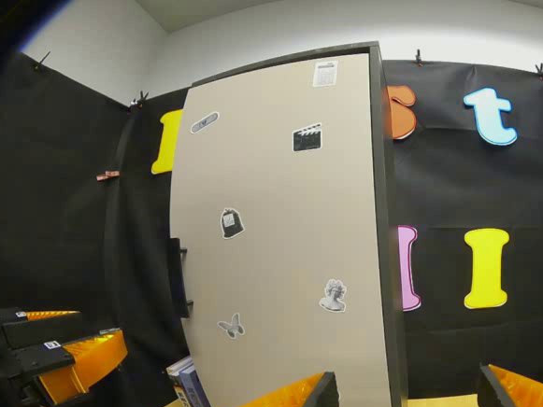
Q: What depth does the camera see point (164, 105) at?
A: The camera is 45.0 inches from point (164, 105).
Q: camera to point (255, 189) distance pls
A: It's 15.3 inches away.
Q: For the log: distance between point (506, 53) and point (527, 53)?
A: Looks like 4.3 inches.
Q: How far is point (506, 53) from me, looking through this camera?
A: Roughly 30.9 inches from the viewpoint.
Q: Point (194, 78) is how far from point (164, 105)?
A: roughly 6.7 inches
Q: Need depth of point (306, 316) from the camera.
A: Estimated at 13.7 inches.
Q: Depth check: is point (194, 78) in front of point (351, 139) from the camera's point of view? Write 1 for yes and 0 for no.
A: 0
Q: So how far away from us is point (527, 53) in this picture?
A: About 29.5 inches from the camera.
